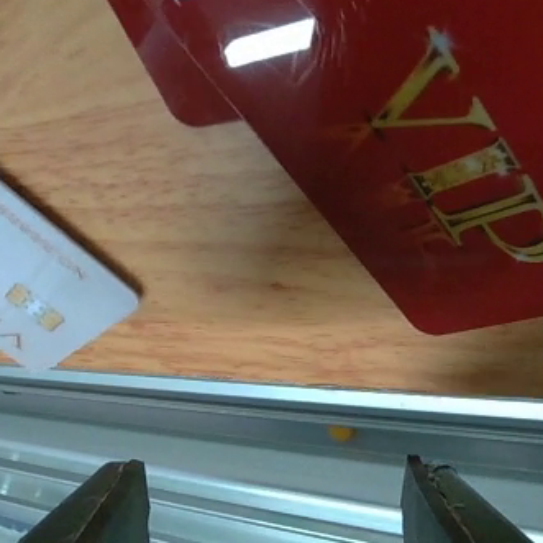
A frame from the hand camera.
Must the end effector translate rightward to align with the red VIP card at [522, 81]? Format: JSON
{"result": true}
